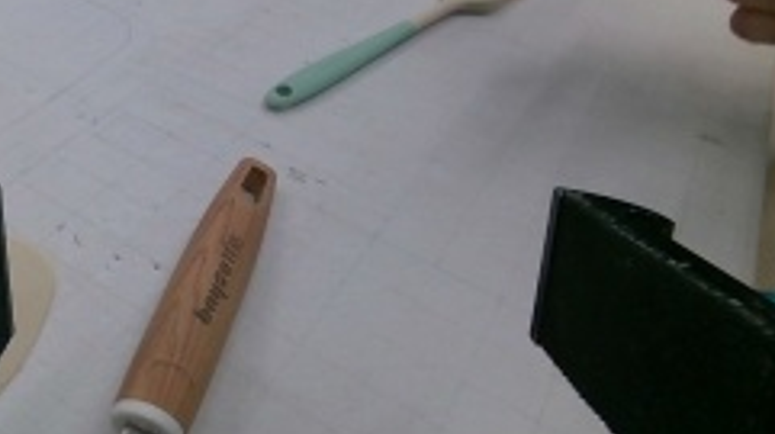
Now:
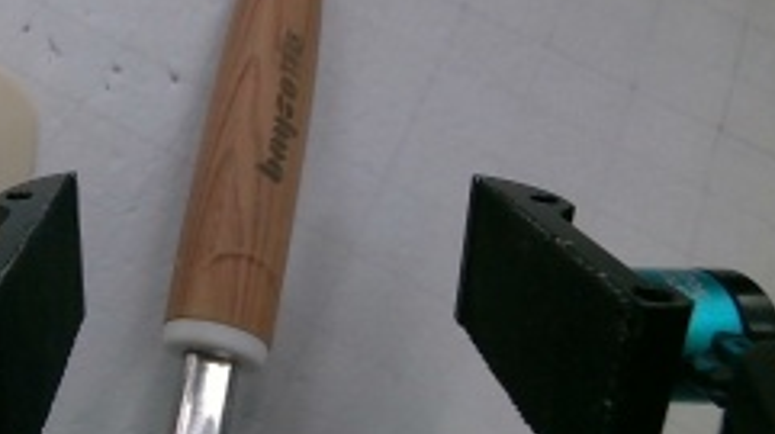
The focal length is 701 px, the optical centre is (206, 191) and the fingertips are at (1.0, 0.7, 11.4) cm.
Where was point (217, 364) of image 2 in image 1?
out of view
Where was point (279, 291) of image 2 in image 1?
[200, 399]
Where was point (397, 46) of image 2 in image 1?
[320, 258]
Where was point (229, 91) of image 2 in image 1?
[184, 266]
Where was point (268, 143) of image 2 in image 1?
[204, 298]
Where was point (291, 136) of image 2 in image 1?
[221, 298]
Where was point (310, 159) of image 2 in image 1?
[241, 324]
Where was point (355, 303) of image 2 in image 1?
[265, 428]
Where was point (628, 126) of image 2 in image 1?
[494, 327]
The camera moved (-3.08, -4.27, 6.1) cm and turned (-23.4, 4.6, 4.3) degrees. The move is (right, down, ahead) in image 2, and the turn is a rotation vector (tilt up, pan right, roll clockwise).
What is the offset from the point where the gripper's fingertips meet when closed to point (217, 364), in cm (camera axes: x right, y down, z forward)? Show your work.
Same point in image 1: out of view, so can't triangulate
Estimated depth ≈ 12.7 cm
Right of the camera = (x − centre x) × depth ÷ focal length = (217 − 206) × 12.7 ÷ 701 = 0.2 cm
Down from the camera = (y − centre y) × depth ÷ focal length = (364 − 191) × 12.7 ÷ 701 = 3.1 cm
Offset = (right, down, depth) − fingertips = (0.2, 3.1, 12.7) − (1.0, 0.7, 11.4) = (-0.8, 2.4, 1.3) cm
Between the fingers? no
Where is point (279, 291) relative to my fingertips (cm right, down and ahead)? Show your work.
Same point in image 1: (200, 399)
Lens distortion: small
Corrected for the turn = (200, 399) rotated by (23.4, -4.6, -4.3) degrees = (148, 109)
Shift in y = 109 − 291 = -182 px
Pixels from centre = 109 − 191 = -82 px
Depth = (focal length × move down − pixels from centre × move ahead) ÷ shift = (701 × (-4.27) − (-82) × 6.1) ÷ (-182) = (-2993.27 − (-500.2)) ÷ (-182) = -2493.07 ÷ (-182) = 13.7 cm
Right of the camera = (x − centre x) × depth ÷ focal length = (279 − 206) × 13.7 ÷ 701 = 1.4 cm
Down from the camera = (y − centre y) × depth ÷ focal length = (291 − 191) × 13.7 ÷ 701 = 2.0 cm
Offset = (right, down, depth) − fingertips = (1.4, 2.0, 13.7) − (1.0, 0.7, 11.4) = (0.4, 1.3, 2.3) cm
Between the fingers? no
